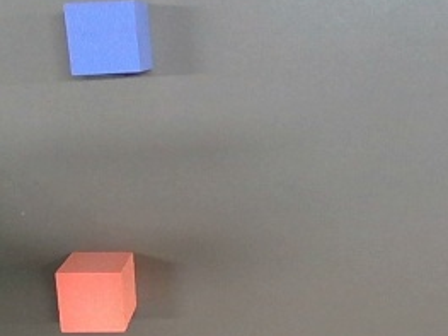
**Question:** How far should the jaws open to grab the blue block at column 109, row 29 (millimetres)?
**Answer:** ~67 millimetres.

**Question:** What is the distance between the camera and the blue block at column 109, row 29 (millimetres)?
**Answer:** ~555 millimetres.

